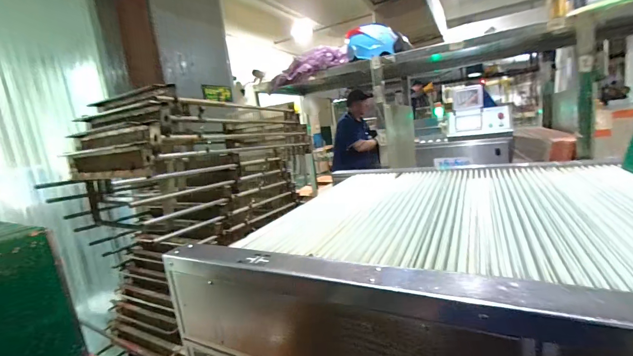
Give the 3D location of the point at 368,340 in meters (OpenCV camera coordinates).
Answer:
(0.070, 0.219, 0.404)

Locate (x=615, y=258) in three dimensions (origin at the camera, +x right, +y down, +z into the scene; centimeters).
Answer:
(38.7, 10.4, 38.9)

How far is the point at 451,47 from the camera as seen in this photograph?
1.089 m

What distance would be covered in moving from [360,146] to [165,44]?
159.5 cm

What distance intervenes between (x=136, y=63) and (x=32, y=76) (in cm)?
48.0

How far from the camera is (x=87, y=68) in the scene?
1391 millimetres

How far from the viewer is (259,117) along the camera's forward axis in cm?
151.1

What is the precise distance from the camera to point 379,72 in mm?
1210

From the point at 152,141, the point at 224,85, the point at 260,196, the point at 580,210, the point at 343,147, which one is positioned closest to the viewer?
the point at 580,210

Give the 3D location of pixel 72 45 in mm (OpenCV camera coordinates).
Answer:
(-1098, -598, 1350)

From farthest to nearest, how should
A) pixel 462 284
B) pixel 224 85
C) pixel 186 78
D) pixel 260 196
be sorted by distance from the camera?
pixel 224 85
pixel 186 78
pixel 260 196
pixel 462 284

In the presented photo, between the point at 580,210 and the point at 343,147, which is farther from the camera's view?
the point at 343,147

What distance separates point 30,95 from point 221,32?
122.1 centimetres

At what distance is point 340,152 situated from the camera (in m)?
2.665

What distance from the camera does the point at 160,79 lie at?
1800 mm

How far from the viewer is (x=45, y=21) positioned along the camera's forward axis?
127.8 centimetres

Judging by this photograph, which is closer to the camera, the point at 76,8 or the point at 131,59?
the point at 76,8

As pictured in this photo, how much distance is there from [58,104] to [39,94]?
0.224 feet

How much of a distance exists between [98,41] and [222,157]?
1.028 m

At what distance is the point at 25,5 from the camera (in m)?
1.229

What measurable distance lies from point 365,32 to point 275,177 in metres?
0.717

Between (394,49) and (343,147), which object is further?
(343,147)

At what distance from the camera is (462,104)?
2.408m
